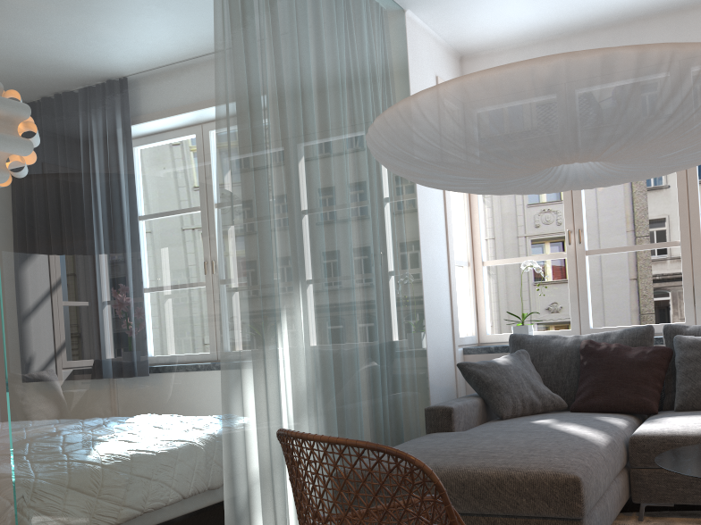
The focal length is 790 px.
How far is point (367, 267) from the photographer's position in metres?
3.94

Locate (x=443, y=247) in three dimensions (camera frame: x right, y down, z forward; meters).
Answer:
(0.57, -0.09, 4.93)

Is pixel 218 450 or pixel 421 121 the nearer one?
pixel 421 121

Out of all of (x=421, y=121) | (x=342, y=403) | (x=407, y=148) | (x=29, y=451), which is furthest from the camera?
(x=342, y=403)

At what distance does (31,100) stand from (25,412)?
2.74 ft

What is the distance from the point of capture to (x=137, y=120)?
2.56 meters

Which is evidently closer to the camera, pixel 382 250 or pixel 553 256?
pixel 382 250

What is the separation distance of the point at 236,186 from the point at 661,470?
7.19ft

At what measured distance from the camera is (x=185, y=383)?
2.61 m

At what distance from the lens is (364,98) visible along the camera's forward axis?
4106 millimetres

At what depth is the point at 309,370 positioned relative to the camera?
131 inches

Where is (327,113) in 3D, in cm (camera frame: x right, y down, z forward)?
(-10, -68, 373)

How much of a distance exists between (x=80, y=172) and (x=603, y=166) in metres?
1.78

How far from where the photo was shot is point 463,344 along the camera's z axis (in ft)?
16.7

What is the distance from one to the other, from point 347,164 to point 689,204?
2291 millimetres

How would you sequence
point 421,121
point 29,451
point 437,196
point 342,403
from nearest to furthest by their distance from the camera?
point 29,451, point 421,121, point 342,403, point 437,196

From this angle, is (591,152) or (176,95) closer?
(591,152)

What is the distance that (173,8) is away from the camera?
9.16 ft

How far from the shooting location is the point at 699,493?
10.8 ft

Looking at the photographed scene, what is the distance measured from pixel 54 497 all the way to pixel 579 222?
3.90m

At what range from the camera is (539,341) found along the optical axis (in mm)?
4584

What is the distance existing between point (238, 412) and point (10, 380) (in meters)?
0.99

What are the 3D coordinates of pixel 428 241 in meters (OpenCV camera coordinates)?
(0.46, -0.12, 4.72)
